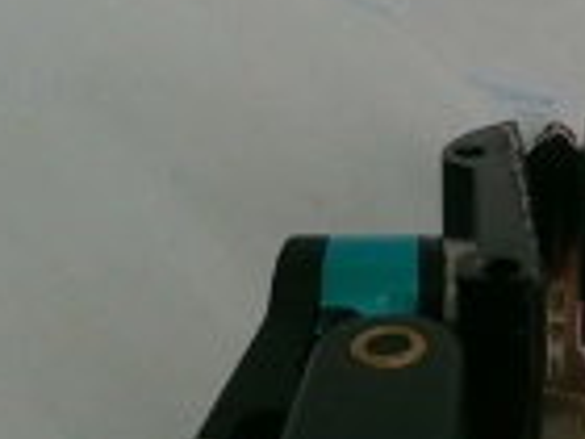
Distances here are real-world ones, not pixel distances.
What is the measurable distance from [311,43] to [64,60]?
0.117 ft

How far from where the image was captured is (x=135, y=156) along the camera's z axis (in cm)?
13.7

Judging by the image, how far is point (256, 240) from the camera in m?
0.134

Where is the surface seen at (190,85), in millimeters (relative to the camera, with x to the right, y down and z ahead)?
(-14, -20, 136)

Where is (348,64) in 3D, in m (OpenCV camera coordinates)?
(0.009, -0.023, 0.134)

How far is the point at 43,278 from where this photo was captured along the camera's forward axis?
5.42 inches

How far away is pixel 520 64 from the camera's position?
5.14 inches

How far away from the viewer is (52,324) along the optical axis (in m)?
0.137

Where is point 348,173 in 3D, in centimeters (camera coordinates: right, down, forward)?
(0.9, -0.7, 13.3)

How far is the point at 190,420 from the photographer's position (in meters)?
0.135

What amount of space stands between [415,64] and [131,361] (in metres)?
0.059

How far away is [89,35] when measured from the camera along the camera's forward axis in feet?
0.453

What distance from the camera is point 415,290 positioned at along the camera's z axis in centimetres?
8.5

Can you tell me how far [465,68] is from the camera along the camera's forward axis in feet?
0.432
